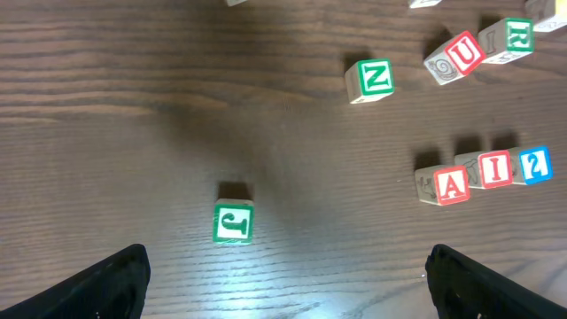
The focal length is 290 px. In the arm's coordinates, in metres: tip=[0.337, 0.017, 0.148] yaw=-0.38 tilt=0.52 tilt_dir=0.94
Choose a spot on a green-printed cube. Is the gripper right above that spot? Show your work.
Green-printed cube: pixel (233, 226)
Spot straight below the gripper: (258, 207)
Error right in the image ≈ -0.020 m
Error up in the image ≈ -0.010 m
Image right, in the arm's axes = (cos(yaw), sin(yaw)) = (cos(-0.38), sin(-0.38)) = (0.929, -0.371)
Image up, in the arm's axes = (-sin(yaw), cos(yaw)) = (0.371, 0.929)
Move = error right × image right + error up × image up = -0.020 × (0.929, -0.371) + (-0.010) × (0.371, 0.929) = (-0.022, -0.002) m
Goal = tip + move = (0.337, 0.017) + (-0.022, -0.002) = (0.315, 0.015) m
Length of the move = √((-0.022)² + (-0.002)²) = 0.022 m
Lined up (within 0.02 m)? 0.022 ≥ 0.02, so no
